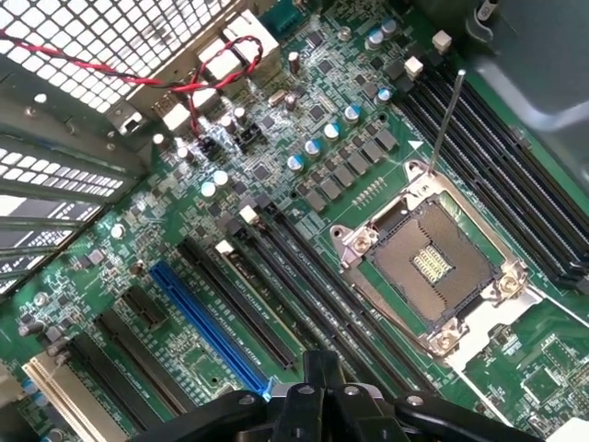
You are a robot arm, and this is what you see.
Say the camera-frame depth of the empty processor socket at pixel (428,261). Roughly 8in.
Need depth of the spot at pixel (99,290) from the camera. Roughly 8in.
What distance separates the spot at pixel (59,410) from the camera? Roughly 7in.
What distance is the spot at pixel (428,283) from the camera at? Roughly 8in.
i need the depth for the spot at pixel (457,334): Roughly 8in.
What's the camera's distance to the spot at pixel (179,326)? Roughly 8in.
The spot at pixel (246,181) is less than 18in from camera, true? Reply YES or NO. YES.
